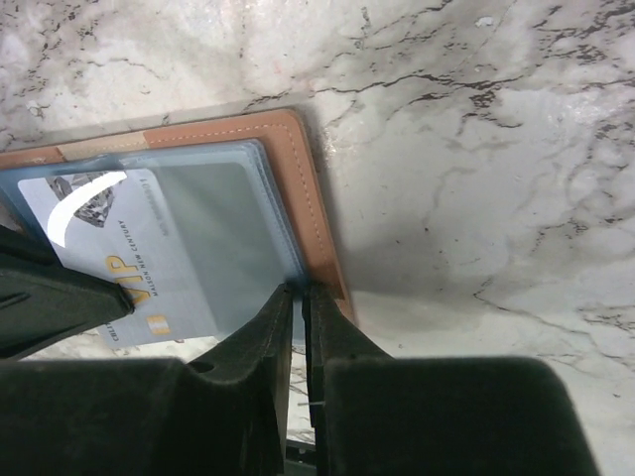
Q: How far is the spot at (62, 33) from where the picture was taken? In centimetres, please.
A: Approximately 13.3 cm.
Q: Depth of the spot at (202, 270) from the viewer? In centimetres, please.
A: Estimated at 16.0 cm.
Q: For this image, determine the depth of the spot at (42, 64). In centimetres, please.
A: It's 14.3 cm away.
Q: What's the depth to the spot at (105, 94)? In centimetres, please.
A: Around 14.1 cm.
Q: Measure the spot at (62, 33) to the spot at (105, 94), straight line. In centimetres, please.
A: ~2.3 cm
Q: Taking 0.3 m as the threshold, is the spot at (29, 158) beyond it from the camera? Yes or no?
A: no
